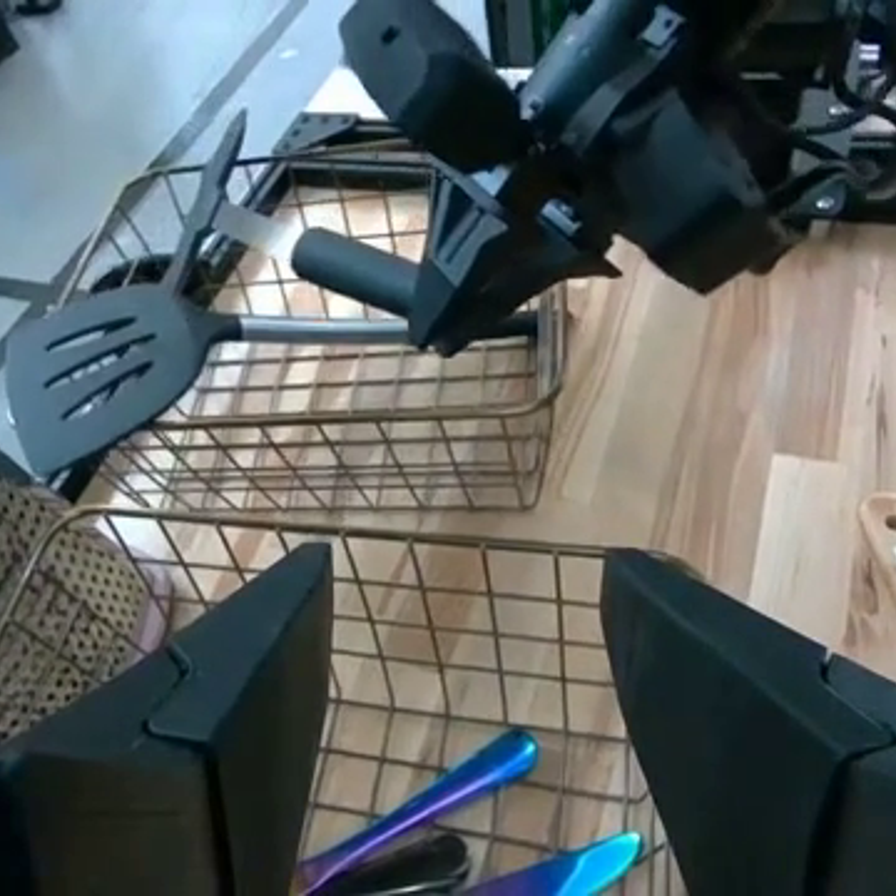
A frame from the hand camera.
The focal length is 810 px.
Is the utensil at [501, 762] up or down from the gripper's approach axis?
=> Down.
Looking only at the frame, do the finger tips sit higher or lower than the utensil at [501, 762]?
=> Higher.
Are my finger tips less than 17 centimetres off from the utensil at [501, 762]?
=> No.
